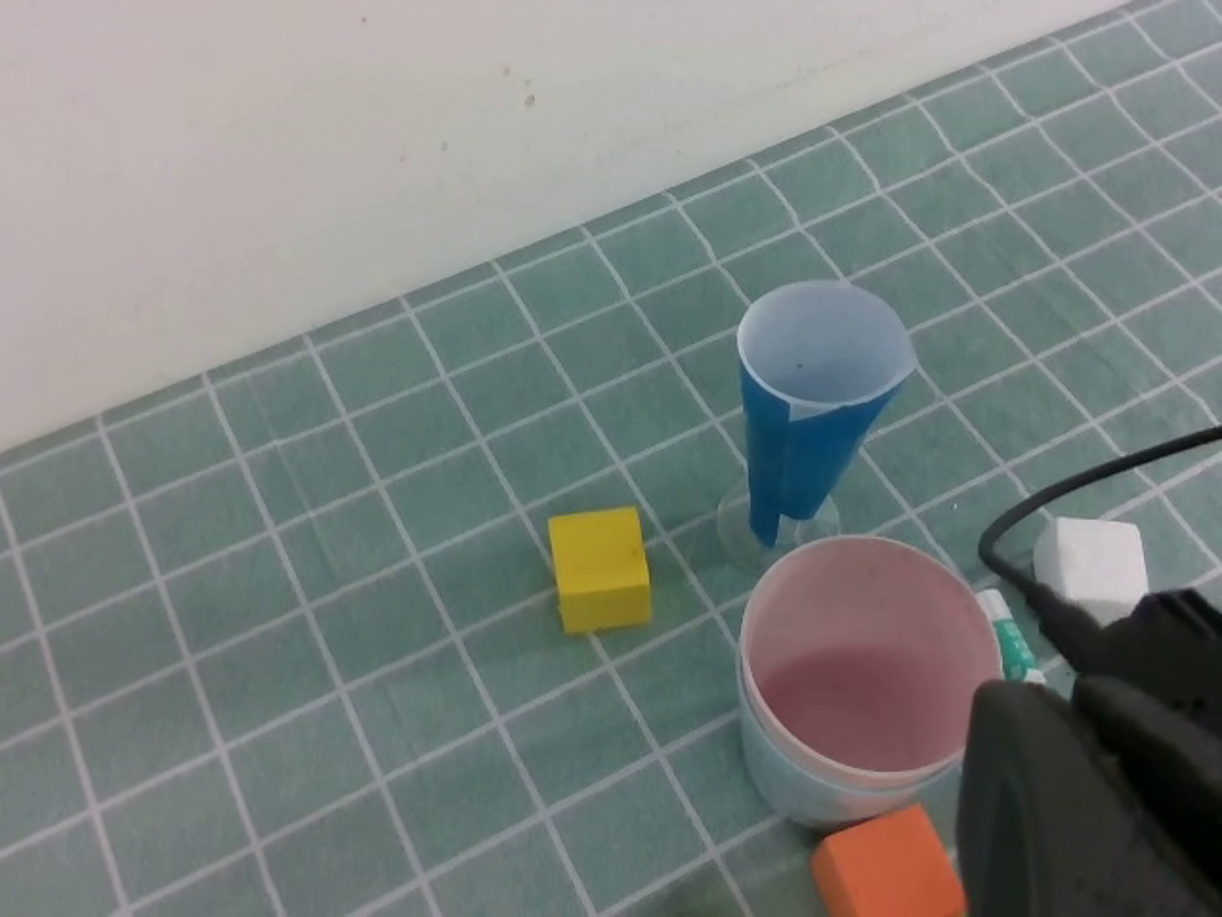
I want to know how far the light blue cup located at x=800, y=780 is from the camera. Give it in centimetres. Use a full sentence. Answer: In this image, the depth of the light blue cup located at x=800, y=780 is roughly 36.2 centimetres.
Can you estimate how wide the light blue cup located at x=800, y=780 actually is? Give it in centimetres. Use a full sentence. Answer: Side to side, the width of the light blue cup located at x=800, y=780 is about 8.0 centimetres.
